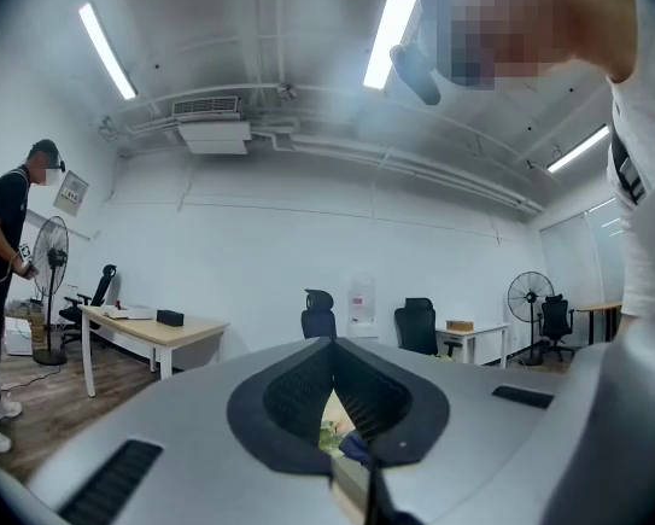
### Pixel [403, 141] vs pixel [451, 333], which is nearer the lens? Use a full sentence.
In the comparison between pixel [403, 141] and pixel [451, 333], the closer to the camera is pixel [451, 333].

### Can you measure pixel [381, 304] to pixel [403, 141]? Use a full sentence.
The 3D distance between pixel [381, 304] and pixel [403, 141] comes to 8.2 ft.

### What is the depth value of pixel [424, 307]? Use a full sentence.
From the look of it, pixel [424, 307] is 6.3 ft from the camera.

### Quick one: depth of pixel [381, 304]? Use a full sentence.
The estimated depth of pixel [381, 304] from the camera is 6.8 ft.

